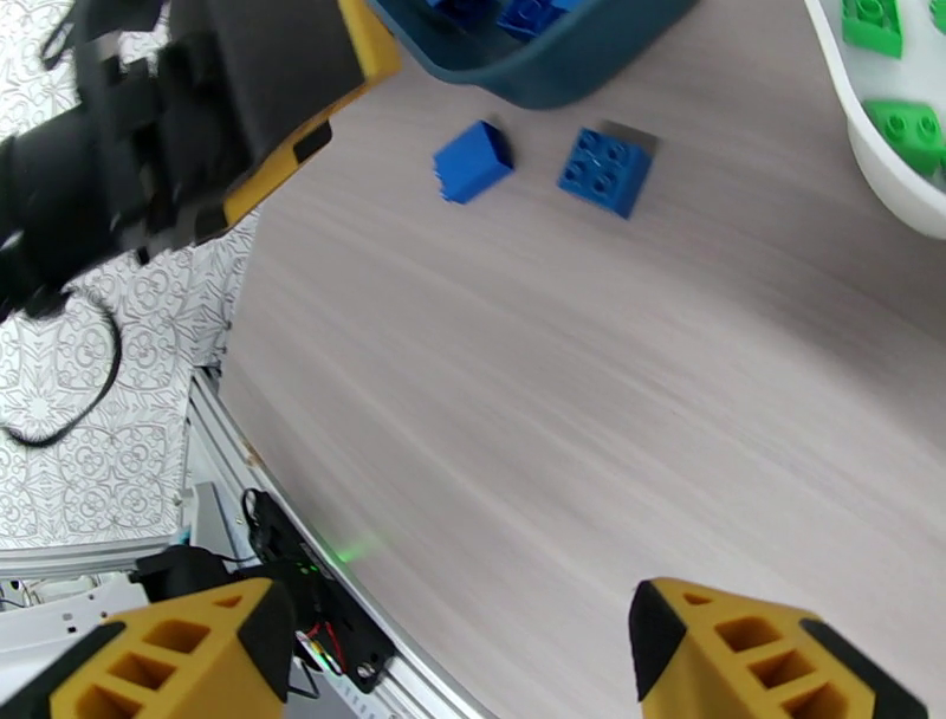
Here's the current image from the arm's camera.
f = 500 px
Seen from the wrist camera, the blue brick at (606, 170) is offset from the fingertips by 5.6 centimetres to the right.
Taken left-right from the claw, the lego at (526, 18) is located 2.8 centimetres to the right.
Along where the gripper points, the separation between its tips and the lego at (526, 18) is 22.1 centimetres.
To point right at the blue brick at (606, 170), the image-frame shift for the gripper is up.
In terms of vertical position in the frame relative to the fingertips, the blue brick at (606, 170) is further up.
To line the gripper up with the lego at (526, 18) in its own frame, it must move 15.0 centimetres up.
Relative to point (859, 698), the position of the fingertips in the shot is higher.
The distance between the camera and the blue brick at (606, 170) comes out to 19.9 centimetres.
